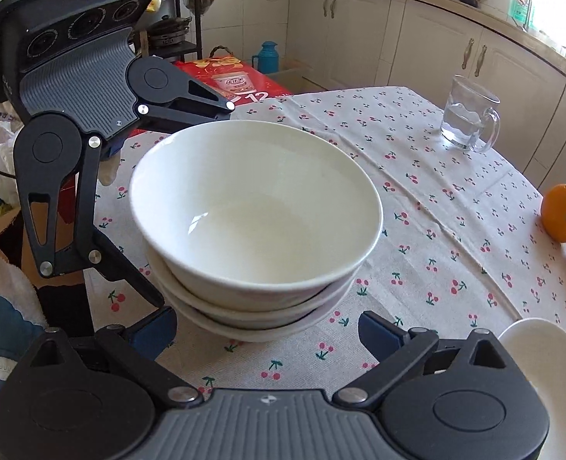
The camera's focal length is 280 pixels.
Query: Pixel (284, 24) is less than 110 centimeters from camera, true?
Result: no
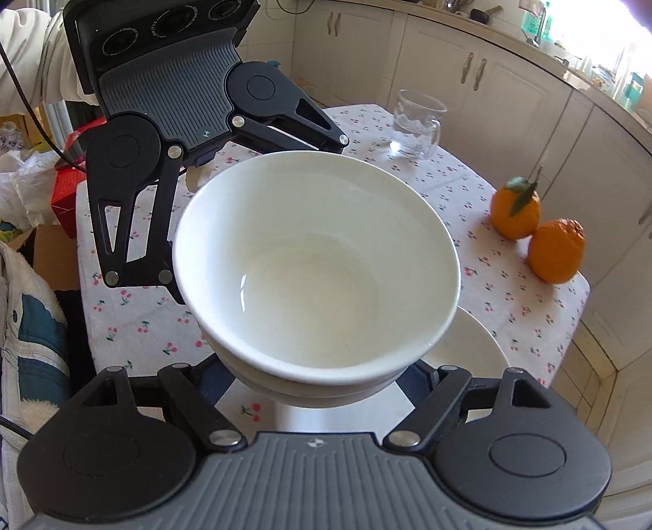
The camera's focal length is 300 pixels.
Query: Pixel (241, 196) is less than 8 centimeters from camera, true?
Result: no
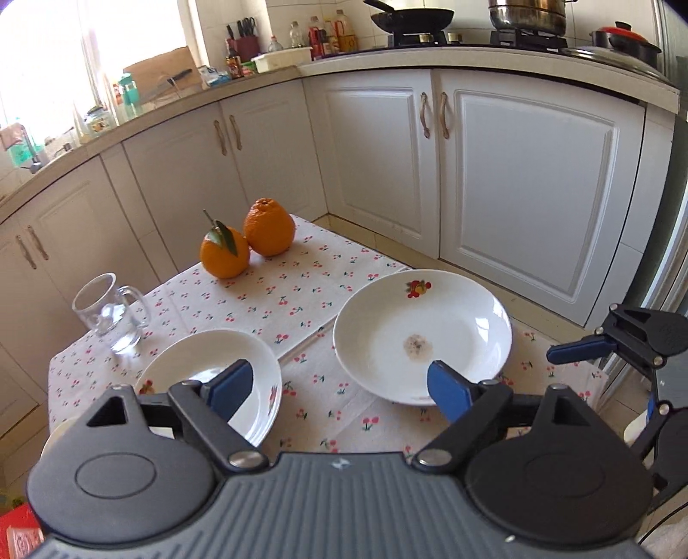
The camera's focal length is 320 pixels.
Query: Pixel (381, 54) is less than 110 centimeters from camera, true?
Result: yes
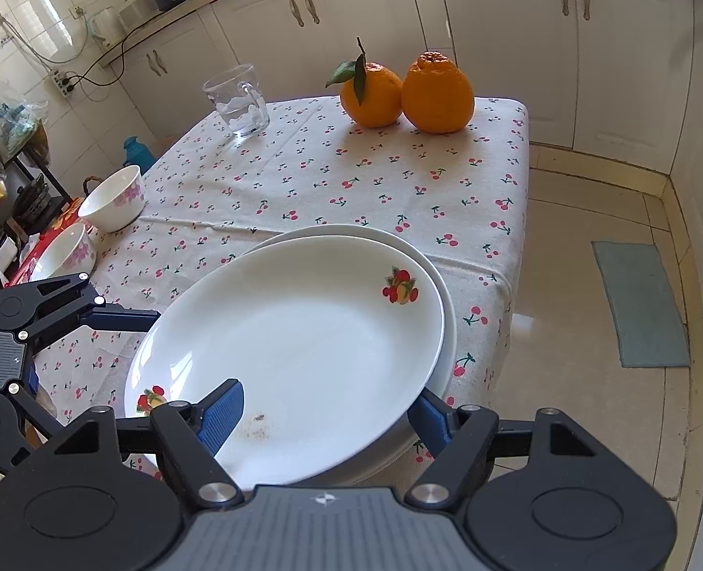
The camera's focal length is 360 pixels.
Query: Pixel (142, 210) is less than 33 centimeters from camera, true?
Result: no
